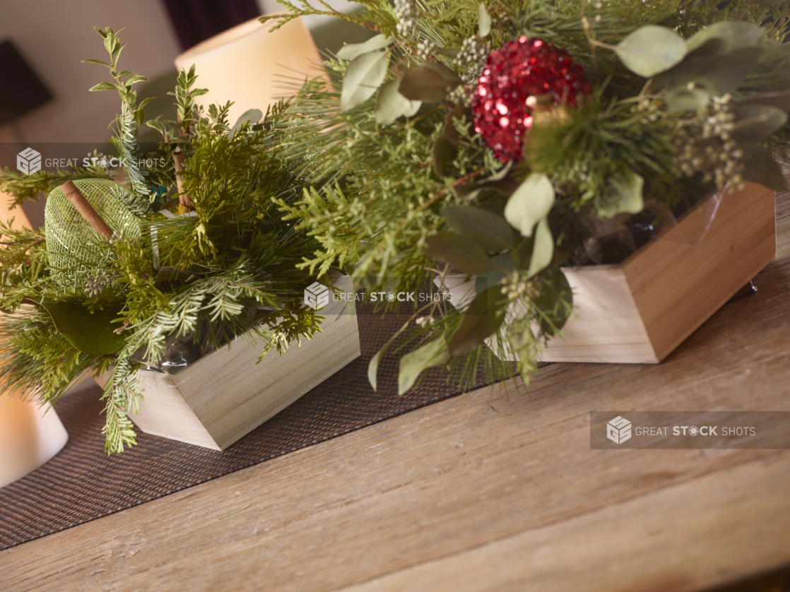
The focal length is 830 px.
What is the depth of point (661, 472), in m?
0.495
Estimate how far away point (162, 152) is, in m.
0.736
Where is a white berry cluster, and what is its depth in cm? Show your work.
Location: (709, 146)
Edges: (704, 108), (718, 188)
Size in pixels = √((718 - 704)² + (188 - 108)²) = 81 px
Physical size ≈ 4.9 cm
Distance from the camera = focal length × physical size / size in pixels = 830 × 4.9 / 81 = 50.2 cm
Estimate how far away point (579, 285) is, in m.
0.571
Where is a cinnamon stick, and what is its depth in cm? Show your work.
Location: (85, 208)
Edges: (63, 183), (109, 236)
Size in pixels = √((109 - 63)² + (236 - 183)²) = 70 px
Physical size ≈ 5.9 cm
Distance from the camera = focal length × physical size / size in pixels = 830 × 5.9 / 70 = 70.0 cm
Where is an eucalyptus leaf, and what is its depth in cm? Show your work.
Location: (711, 71)
Edges: (654, 83), (756, 62)
Size in pixels = √((756 - 654)² + (83 - 62)²) = 104 px
Physical size ≈ 6.3 cm
Distance from the camera = focal length × physical size / size in pixels = 830 × 6.3 / 104 = 50.3 cm
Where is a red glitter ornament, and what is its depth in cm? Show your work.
Location: (517, 87)
Edges: (482, 137), (560, 49)
Size in pixels = √((560 - 482)² + (137 - 49)²) = 118 px
Physical size ≈ 7.4 cm
Distance from the camera = focal length × physical size / size in pixels = 830 × 7.4 / 118 = 52.1 cm
